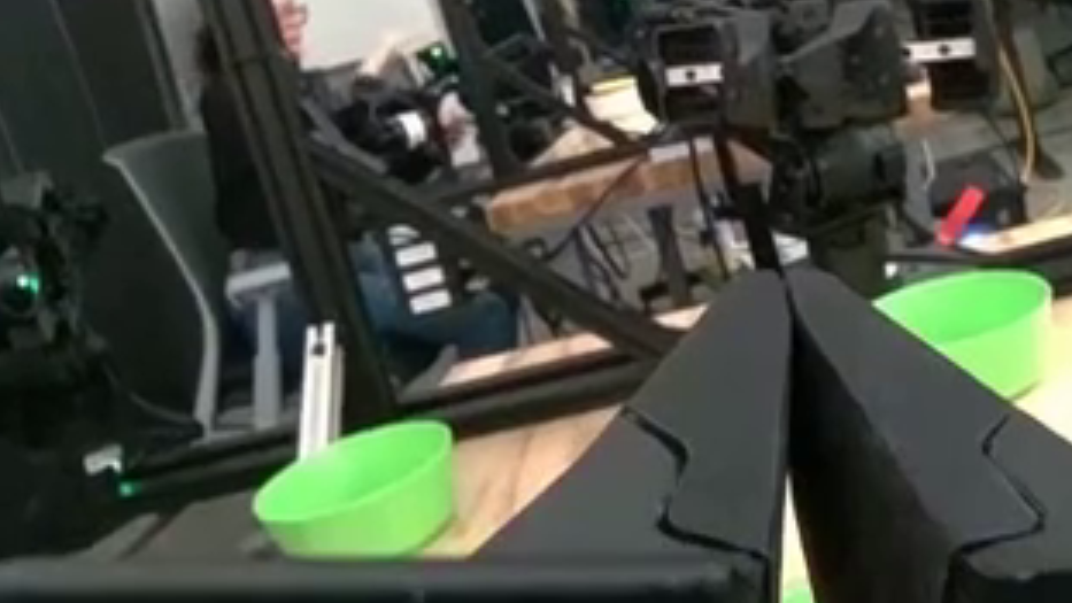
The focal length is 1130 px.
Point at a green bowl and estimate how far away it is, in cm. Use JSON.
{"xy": [360, 504], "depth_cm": 60.9}
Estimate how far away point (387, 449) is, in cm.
68.4
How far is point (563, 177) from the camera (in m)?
1.807
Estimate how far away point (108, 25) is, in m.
3.449
